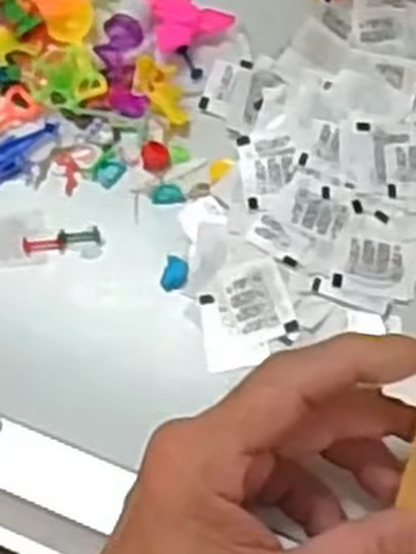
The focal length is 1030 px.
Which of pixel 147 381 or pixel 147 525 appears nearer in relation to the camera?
pixel 147 525

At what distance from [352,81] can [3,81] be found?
151 mm

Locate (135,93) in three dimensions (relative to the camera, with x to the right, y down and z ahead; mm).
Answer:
(-31, -79, 443)

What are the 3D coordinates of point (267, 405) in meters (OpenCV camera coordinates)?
(0.018, 0.039, 0.317)

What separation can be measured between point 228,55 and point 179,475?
202 mm

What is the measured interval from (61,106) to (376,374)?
198mm

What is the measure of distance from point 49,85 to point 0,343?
0.11m

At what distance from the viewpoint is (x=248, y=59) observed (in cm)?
44.3

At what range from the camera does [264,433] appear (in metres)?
0.32

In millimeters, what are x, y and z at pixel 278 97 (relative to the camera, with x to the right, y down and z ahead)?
(30, -77, 438)

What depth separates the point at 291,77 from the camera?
43.9 centimetres

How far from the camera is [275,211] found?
421 millimetres

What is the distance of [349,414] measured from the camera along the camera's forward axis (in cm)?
34.4

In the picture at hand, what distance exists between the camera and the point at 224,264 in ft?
1.38

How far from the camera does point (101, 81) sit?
0.44 meters

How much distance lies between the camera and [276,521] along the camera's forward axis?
380 mm

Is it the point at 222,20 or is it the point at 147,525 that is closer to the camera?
the point at 147,525

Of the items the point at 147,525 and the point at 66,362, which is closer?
the point at 147,525

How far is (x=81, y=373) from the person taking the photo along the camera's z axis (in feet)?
1.39

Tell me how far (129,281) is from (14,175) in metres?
0.07

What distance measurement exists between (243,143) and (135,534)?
0.565 feet
